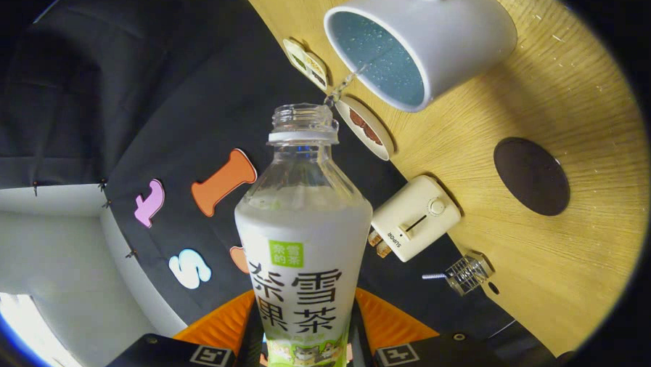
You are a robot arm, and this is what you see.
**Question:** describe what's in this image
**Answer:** A gripper with orange fingers holds a labelled plastic bottle near a white cup on a wooden table, with a small toaster nearby and colourful letters on a black cloth behind.

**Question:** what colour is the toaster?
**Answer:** cream

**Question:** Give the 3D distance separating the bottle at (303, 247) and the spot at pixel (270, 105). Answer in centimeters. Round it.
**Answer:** Approximately 79 centimeters

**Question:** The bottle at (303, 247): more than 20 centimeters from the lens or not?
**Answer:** No

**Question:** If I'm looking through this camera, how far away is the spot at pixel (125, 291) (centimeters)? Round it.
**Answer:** Approximately 141 centimeters

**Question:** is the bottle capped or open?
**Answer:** open, no cap

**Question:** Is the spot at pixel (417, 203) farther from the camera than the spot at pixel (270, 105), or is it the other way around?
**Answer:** The spot at pixel (270, 105)

